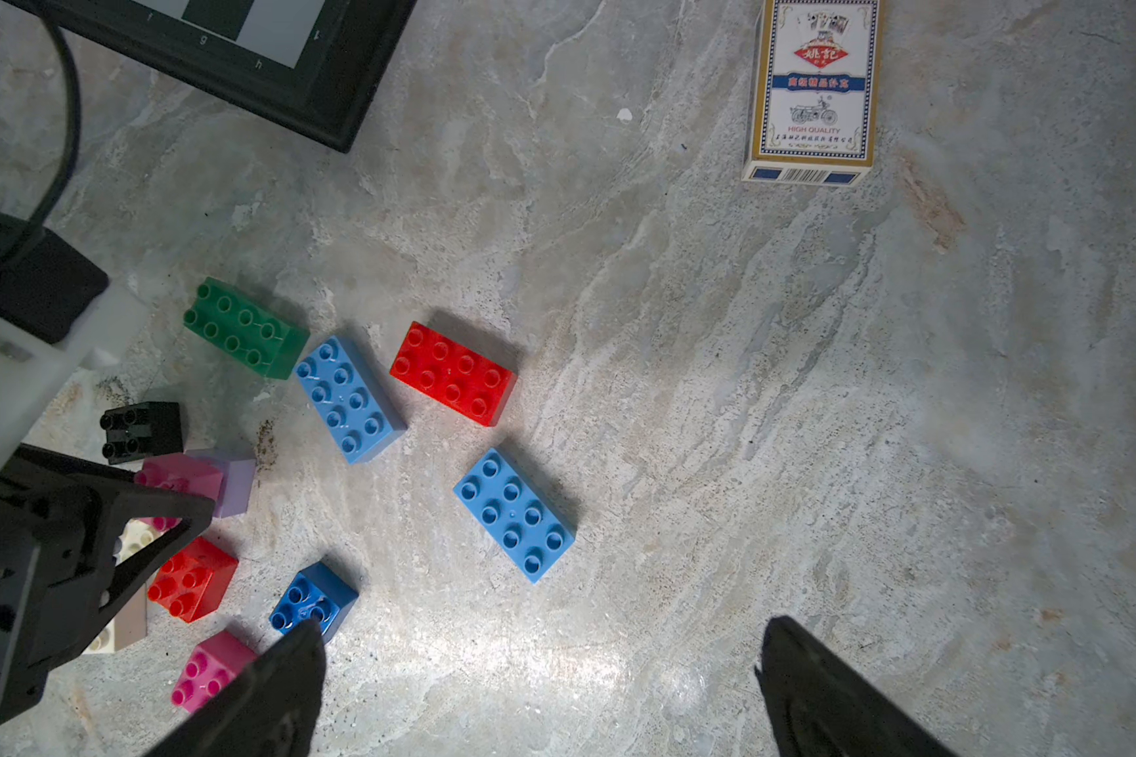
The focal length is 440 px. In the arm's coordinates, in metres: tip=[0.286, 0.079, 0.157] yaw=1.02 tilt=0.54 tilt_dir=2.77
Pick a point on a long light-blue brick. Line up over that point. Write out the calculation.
Long light-blue brick: pixel (513, 514)
Going straight down, the gripper lands at: (568, 506)
Error right in the image ~ -0.027 m
Error up in the image ~ -0.001 m
Image right, in the arm's axes = (cos(yaw), sin(yaw)) = (cos(1.02), sin(1.02)) = (0.523, 0.852)
Image up, in the arm's axes = (-sin(yaw), cos(yaw)) = (-0.852, 0.523)
Move = error right * image right + error up * image up = -0.027 * (0.523, 0.852) + (-0.001) * (-0.852, 0.523) = (-0.013, -0.024) m
New position = tip + move = (0.286, 0.079) + (-0.013, -0.024) = (0.273, 0.055) m
Length of the move = sqrt((-0.013)**2 + (-0.024)**2) = 0.027 m
Lined up before moving (within 0.02 m)? 0.027 >= 0.02, so no
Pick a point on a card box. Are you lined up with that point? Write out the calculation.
Card box: pixel (809, 96)
Going straight down, the gripper lands at: (568, 506)
Error right in the image ~ 0.124 m
Error up in the image ~ 0.199 m
Image right, in the arm's axes = (cos(yaw), sin(yaw)) = (cos(1.02), sin(1.02)) = (0.523, 0.852)
Image up, in the arm's axes = (-sin(yaw), cos(yaw)) = (-0.852, 0.523)
Move = error right * image right + error up * image up = 0.124 * (0.523, 0.852) + 0.199 * (-0.852, 0.523) = (-0.105, 0.210) m
New position = tip + move = (0.286, 0.079) + (-0.105, 0.210) = (0.181, 0.289) m
Length of the move = sqrt((-0.105)**2 + 0.210**2) = 0.235 m
Lined up (within 0.02 m)? 0.235 >= 0.02, so no
